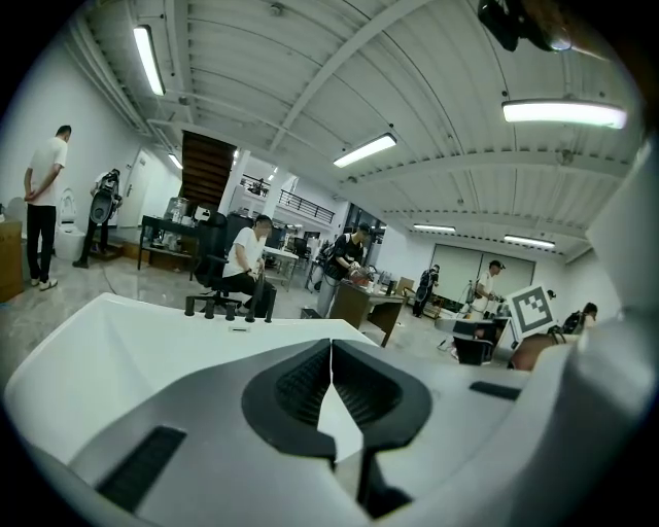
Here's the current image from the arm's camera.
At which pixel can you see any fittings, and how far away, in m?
x=229, y=306, 0.69 m
